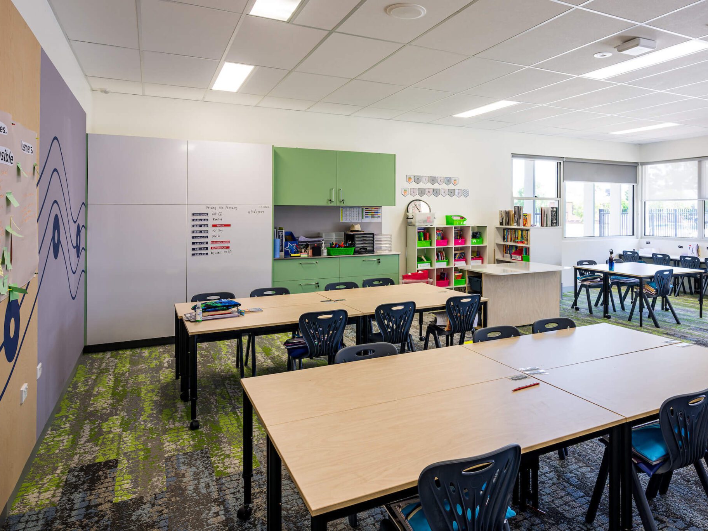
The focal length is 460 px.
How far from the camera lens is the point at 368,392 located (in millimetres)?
2198

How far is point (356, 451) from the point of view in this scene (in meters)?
1.64

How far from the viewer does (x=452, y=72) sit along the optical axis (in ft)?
16.0

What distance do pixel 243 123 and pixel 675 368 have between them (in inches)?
225

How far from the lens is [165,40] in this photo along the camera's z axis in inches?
161

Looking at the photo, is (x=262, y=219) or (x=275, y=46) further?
(x=262, y=219)

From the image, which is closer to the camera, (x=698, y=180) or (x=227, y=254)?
(x=227, y=254)

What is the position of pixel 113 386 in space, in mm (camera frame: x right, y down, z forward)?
(-2182, 1104, 4286)

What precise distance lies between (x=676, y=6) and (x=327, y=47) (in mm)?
2735

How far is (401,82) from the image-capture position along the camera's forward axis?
17.3 ft

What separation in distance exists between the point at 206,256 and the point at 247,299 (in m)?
1.65

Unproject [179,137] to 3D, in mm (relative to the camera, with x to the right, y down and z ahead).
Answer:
(-2274, -1663, 6107)

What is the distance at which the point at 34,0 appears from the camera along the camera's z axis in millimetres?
3074

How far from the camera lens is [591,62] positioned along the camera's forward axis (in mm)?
4502

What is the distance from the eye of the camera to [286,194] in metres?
6.25

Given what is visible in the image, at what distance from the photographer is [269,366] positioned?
483 centimetres

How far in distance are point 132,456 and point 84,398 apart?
1278 mm

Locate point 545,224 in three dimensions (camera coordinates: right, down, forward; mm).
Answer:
(3476, -751, 8258)

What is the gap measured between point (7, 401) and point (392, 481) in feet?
6.99

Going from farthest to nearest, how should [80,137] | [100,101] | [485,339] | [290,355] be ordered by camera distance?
[100,101], [80,137], [290,355], [485,339]

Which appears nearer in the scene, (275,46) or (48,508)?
(48,508)

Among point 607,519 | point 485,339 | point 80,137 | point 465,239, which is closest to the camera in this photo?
point 607,519

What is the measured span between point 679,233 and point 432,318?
6272mm
